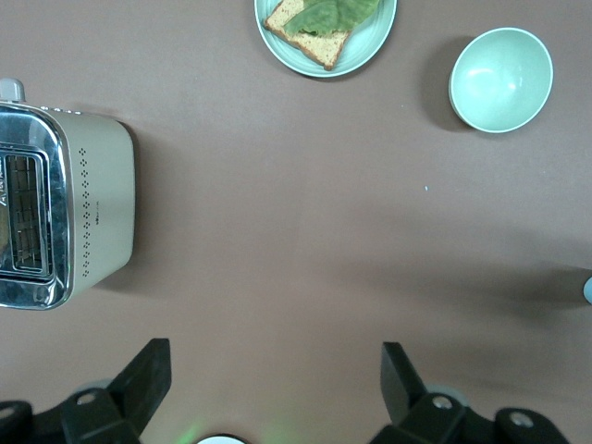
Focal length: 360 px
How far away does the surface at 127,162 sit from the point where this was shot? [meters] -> 0.547 meters
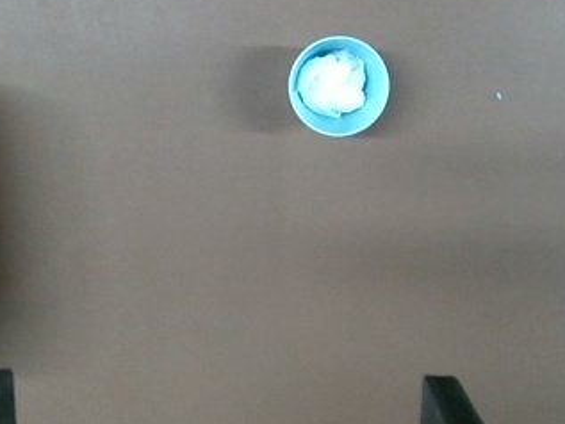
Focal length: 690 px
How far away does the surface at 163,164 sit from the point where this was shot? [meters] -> 0.624 meters
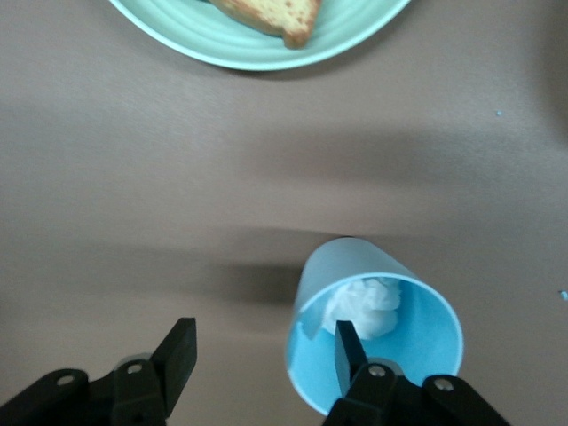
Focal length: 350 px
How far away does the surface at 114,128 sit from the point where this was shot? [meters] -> 0.209 meters
